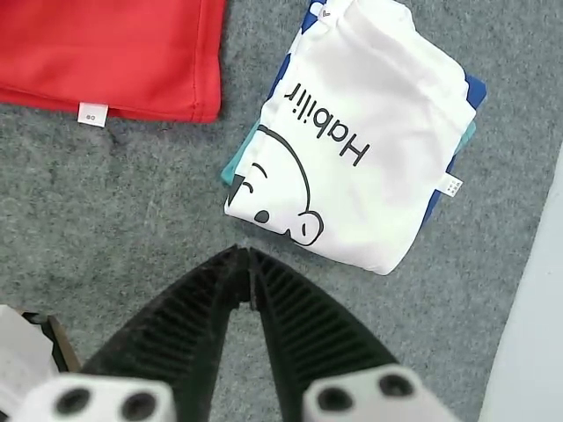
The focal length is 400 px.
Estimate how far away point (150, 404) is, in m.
0.070
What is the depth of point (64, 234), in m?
0.259
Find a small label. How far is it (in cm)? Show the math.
Pixel: (92, 114)
Opposite edges: (91, 124), (94, 103)
Apparent span = sqrt((94 - 91)^2 + (124 - 103)^2) = 21 px
Actual span: about 1.3 cm
Distance from the camera = focal length * actual span / apparent span = 400 * 1.3 / 21 = 24.8 cm
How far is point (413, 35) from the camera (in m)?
0.253
